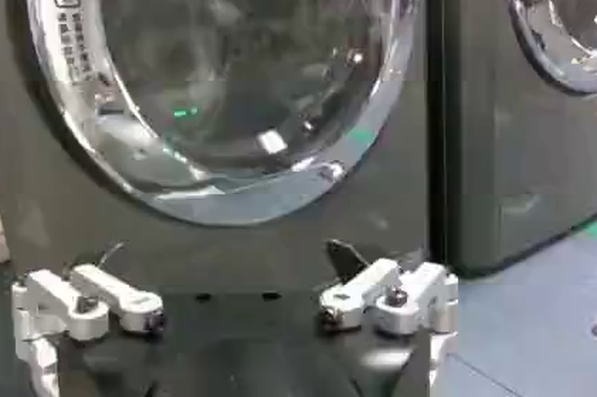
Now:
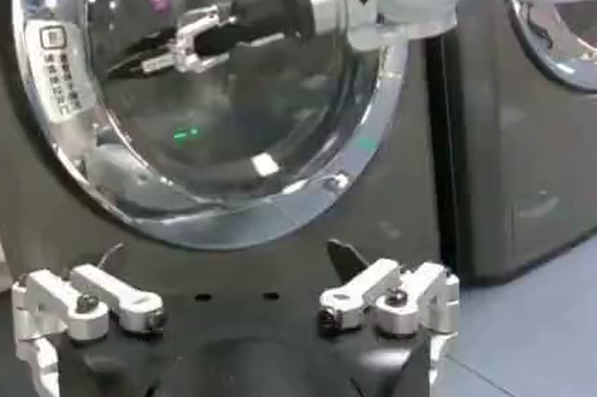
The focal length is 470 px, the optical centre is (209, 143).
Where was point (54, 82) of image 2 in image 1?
[65, 42]
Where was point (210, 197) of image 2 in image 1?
[214, 173]
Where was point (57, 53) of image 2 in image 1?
[70, 12]
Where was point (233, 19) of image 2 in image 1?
moved
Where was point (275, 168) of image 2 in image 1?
[278, 148]
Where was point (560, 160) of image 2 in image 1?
[547, 160]
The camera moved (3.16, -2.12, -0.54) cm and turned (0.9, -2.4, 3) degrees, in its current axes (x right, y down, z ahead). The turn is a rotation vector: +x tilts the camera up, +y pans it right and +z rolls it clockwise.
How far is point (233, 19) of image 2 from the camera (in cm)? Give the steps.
In image 1: it moved, so can't triangulate
Depth by eye ≈ 43.6 cm
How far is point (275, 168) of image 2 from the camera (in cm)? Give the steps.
In image 1: (278, 148)
Lens distortion: small
Without the rotation = (278, 148) rotated by (-0.9, 2.4, -3) degrees = (299, 151)
Shift in x = 299 - 275 = 24 px
Pixels from centre = 299 - 209 = 90 px
Depth = (focal length × move right - pixels from centre × move ahead) / shift = (470 × 3.16 - 90 × (-0.54)) / 24 = (1485.2 - (-48.6)) / 24 = 1533.8 / 24 = 63.9 cm
